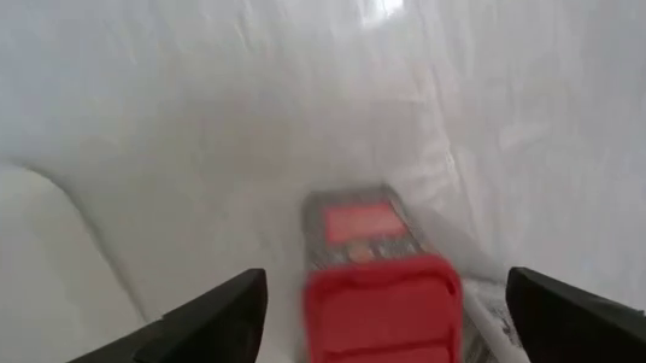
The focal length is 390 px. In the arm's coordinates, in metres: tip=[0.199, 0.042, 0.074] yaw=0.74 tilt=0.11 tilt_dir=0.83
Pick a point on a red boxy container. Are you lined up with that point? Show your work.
Red boxy container: at (379, 332)
Where the gripper would land: (391, 287)
Offset right in the image ≈ -0.005 m
Offset up in the image ≈ -0.008 m
Image right, in the arm's axes = (cos(yaw), sin(yaw)) = (cos(0.74), sin(0.74)) = (0.738, 0.674)
Image up, in the arm's axes = (-sin(yaw), cos(yaw)) = (-0.674, 0.738)
Move = offset right × image right + offset up × image up = -0.005 × (0.738, 0.674) + (-0.008) × (-0.674, 0.738) = (0.002, -0.009) m
New position = tip + move = (0.199, 0.042) + (0.002, -0.009) = (0.201, 0.033) m
Length of the move = √(0.002² + (-0.009)²) = 0.009 m
Lined up (within 0.02 m)? 0.009 < 0.02, so yes
